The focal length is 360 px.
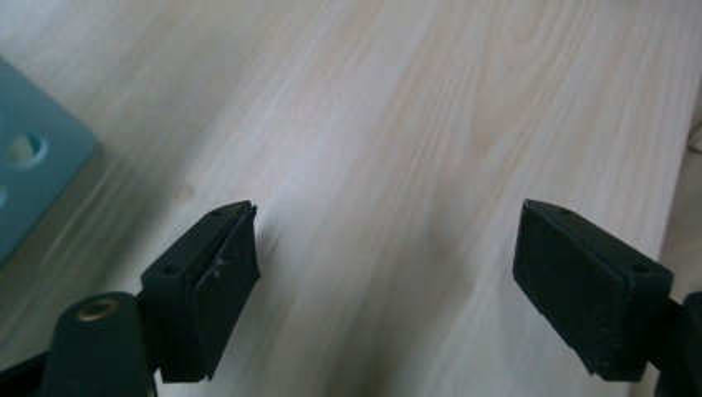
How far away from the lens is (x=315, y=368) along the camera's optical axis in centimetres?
10.6

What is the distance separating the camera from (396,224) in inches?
4.71

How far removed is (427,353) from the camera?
0.11 meters

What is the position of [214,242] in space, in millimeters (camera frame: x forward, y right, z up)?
(75, -29, -9)

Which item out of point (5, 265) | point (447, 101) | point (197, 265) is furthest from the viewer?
point (447, 101)

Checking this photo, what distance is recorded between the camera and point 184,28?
0.426 ft

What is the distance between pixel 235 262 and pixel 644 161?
0.15 metres

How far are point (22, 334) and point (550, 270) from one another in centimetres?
13.9

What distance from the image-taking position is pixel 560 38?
147 millimetres

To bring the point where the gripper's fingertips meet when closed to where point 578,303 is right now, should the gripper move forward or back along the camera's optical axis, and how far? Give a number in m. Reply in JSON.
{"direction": "back", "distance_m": 0.040}

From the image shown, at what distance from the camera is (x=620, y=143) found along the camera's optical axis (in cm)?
13.6

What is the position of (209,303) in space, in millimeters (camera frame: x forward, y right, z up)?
(69, -27, -20)

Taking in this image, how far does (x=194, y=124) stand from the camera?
0.12 m

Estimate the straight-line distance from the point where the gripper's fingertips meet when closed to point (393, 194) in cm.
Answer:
1.4

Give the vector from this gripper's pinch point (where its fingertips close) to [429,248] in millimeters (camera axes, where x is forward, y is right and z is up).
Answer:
(5, 16, -9)

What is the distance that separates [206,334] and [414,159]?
0.286ft

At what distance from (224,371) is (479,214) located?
94 mm

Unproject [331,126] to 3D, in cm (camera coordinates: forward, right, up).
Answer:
(12.7, -0.7, 2.6)

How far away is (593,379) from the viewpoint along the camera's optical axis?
4.41 inches

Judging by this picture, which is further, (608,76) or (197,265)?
(608,76)

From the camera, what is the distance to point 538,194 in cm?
12.8

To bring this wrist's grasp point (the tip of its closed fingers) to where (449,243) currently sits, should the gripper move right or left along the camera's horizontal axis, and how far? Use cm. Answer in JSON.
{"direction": "right", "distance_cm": 2.3}

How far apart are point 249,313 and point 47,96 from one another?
0.08m

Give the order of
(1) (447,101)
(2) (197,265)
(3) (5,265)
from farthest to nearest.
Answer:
1. (1) (447,101)
2. (3) (5,265)
3. (2) (197,265)

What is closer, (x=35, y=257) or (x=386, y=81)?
(x=35, y=257)

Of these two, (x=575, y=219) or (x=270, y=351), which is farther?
(x=270, y=351)
